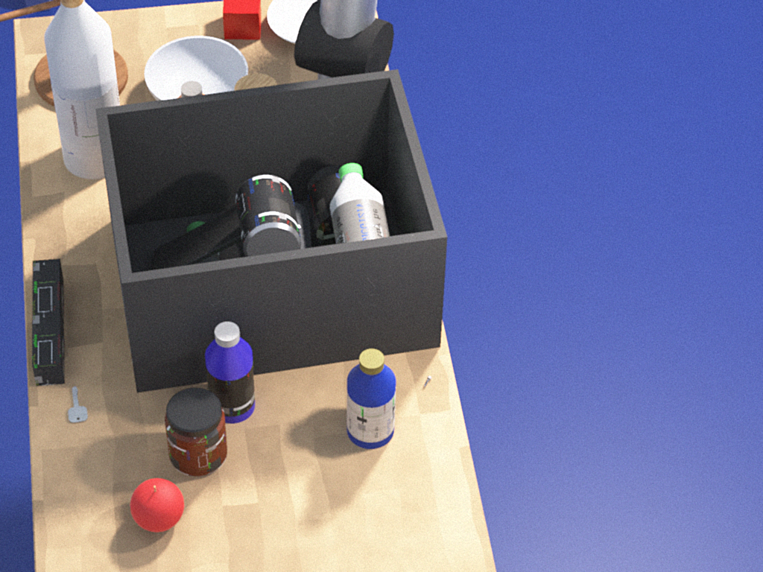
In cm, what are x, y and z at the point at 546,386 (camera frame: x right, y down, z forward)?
(31.2, 19.1, 368.2)

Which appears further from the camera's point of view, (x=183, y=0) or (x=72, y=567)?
(x=183, y=0)

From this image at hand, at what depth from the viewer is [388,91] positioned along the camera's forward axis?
2.586 metres

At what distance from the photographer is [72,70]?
101.55 inches

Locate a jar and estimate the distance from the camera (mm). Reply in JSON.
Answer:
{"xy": [196, 432], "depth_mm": 2349}

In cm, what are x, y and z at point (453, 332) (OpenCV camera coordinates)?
(13.9, 9.0, 376.2)

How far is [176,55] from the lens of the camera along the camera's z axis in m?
2.865

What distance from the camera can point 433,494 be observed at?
2.411 metres

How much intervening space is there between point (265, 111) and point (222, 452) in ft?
1.529

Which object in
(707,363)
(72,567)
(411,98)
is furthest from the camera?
(411,98)

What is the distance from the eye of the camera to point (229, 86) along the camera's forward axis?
2.852 meters

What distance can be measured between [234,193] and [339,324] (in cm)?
30.4

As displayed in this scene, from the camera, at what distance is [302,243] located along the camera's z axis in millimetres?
2586

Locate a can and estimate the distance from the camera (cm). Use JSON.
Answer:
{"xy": [267, 216], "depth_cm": 245.3}

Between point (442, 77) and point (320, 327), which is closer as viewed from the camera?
point (320, 327)

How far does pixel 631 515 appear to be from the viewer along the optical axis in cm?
350.0

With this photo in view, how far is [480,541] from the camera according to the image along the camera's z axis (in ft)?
7.769

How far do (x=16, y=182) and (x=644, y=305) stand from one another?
51.23 inches

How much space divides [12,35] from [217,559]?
221.0 centimetres
